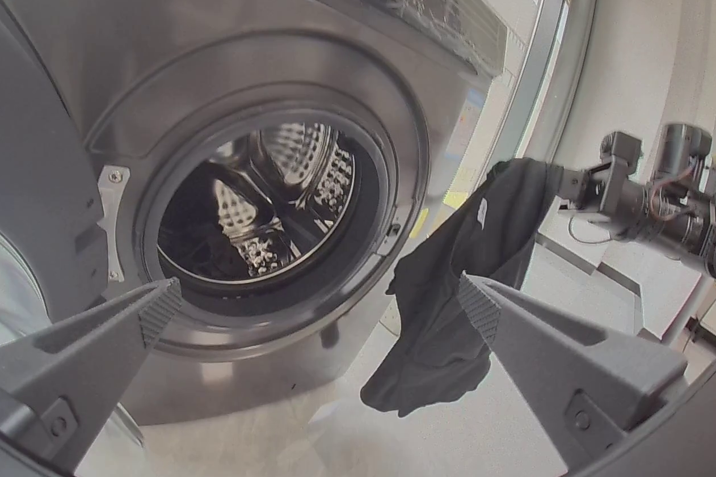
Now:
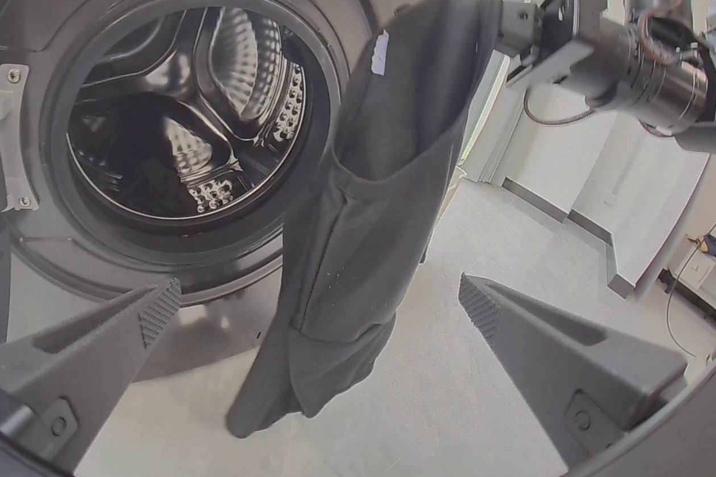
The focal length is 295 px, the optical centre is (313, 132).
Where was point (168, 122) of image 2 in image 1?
[216, 182]
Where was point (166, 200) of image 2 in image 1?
[222, 264]
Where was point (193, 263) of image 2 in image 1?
[248, 323]
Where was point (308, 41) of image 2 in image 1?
[364, 144]
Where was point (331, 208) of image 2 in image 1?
moved
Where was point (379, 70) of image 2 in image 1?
moved
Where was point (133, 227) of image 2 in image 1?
[196, 291]
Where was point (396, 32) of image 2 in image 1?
moved
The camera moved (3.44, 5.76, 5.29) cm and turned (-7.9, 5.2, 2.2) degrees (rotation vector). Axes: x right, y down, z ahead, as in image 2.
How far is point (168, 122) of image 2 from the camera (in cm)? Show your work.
Same point in image 1: (216, 182)
Lens distortion: too large to triangulate
Estimated depth ≈ 53.2 cm
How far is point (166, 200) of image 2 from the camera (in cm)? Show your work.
Same point in image 1: (222, 264)
Lens distortion: too large to triangulate
Estimated depth ≈ 39.4 cm
